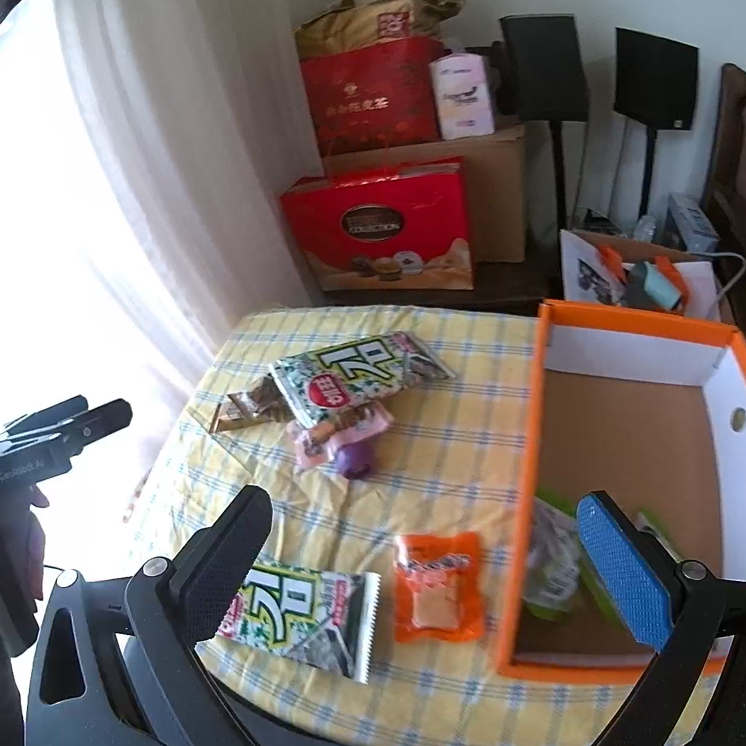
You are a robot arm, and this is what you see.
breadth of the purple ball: 3.0 centimetres.
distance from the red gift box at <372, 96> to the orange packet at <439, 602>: 69.3 centimetres.
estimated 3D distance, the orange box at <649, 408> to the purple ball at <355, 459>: 24.3 centimetres.
